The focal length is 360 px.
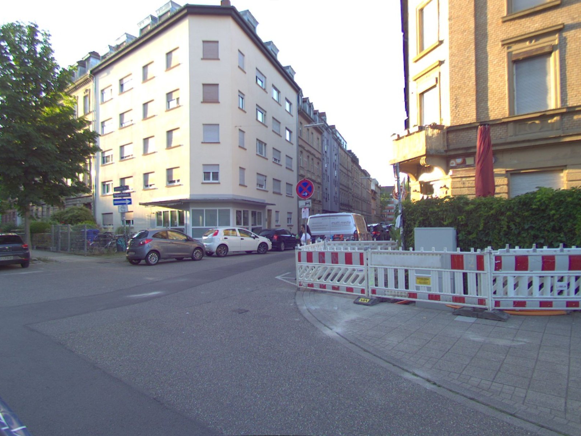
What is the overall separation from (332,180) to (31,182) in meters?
46.6

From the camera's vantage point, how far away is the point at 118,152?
31.4m

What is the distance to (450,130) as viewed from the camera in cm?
1422

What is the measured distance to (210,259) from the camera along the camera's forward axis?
688 inches

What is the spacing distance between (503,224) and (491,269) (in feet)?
4.74

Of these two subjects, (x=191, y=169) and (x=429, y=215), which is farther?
(x=191, y=169)

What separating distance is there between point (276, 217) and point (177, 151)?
1162 centimetres

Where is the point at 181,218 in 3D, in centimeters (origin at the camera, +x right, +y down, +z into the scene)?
(-933, 6, 3065)

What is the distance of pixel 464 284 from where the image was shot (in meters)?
7.36

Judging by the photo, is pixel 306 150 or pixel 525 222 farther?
pixel 306 150

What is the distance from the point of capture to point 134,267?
14.8 metres

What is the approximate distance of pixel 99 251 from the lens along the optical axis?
2026 centimetres

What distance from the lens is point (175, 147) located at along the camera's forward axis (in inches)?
1020

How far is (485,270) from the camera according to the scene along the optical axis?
6092mm

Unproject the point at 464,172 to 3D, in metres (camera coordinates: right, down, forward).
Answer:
(6.56, -1.69, 13.95)

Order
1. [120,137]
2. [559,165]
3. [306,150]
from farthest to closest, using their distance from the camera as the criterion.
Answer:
[306,150]
[120,137]
[559,165]

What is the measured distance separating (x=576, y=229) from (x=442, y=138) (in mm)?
8574

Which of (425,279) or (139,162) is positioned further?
(139,162)

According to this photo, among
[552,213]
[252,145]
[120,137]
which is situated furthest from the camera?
[120,137]

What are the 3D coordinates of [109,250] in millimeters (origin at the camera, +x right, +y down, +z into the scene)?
(-10585, 1853, 20825)

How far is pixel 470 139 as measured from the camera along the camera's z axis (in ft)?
45.5

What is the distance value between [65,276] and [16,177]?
6.90 metres

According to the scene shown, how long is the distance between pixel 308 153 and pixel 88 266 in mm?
33170
